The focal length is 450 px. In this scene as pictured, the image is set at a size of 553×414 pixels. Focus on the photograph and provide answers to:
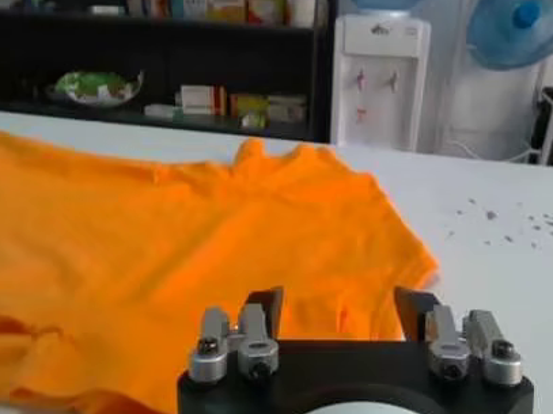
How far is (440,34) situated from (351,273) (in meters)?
1.522

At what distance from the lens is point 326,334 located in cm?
28.2

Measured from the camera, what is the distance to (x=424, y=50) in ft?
4.394

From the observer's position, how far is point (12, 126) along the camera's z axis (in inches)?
25.89

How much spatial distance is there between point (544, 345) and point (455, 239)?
12.5cm

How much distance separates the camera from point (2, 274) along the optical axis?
34.0cm

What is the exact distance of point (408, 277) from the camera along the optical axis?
32.2 cm

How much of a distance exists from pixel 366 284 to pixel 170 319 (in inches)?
5.35

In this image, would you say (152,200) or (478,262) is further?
(152,200)

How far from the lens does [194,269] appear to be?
0.342 metres

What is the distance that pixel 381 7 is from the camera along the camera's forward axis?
4.593 feet

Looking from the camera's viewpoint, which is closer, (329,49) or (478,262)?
(478,262)

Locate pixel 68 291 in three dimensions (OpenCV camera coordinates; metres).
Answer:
(-0.142, 0.058, 0.322)

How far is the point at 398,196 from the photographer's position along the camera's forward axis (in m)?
0.451

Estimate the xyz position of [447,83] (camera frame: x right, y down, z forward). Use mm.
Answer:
(665, -479, 1655)

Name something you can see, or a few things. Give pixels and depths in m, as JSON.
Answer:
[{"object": "shirt", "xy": [112, 254], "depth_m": 0.362}]

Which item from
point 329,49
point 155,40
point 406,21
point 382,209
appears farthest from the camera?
point 155,40

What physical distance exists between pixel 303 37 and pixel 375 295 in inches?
63.11
